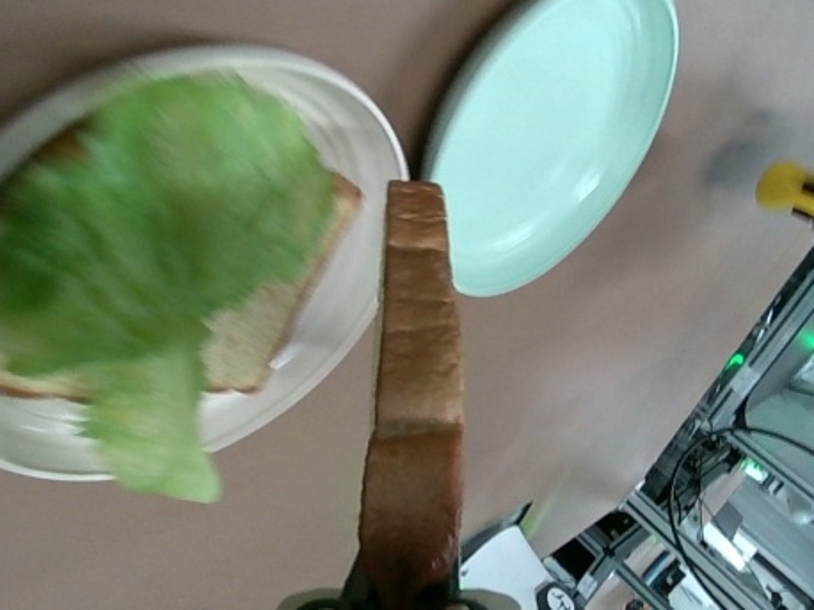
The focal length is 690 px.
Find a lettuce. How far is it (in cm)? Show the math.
Position in the image: (199, 194)
Edge pixels: (88, 400), (219, 75)
Size in the image = √((219 - 88)² + (400 - 75)²) = 350 px
Real size ≈ 12.0 cm
Depth = focal length × real size / size in the image = 690 × 12.0 / 350 = 23.7 cm
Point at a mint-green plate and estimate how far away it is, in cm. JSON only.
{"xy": [546, 123], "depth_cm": 40.6}
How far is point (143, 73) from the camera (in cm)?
22.1
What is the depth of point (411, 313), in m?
0.161
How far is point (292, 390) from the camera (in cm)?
36.2
